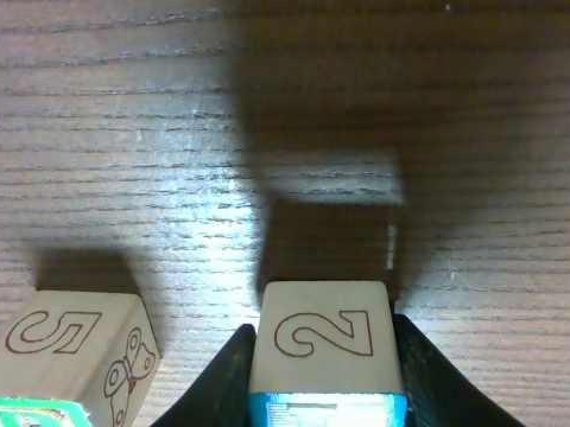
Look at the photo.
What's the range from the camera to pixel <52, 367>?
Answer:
About 8.7 cm.
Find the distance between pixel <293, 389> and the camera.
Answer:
About 7.1 cm.
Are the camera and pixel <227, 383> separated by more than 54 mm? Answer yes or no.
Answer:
Yes.
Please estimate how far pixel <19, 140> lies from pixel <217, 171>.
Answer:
About 4.2 cm.
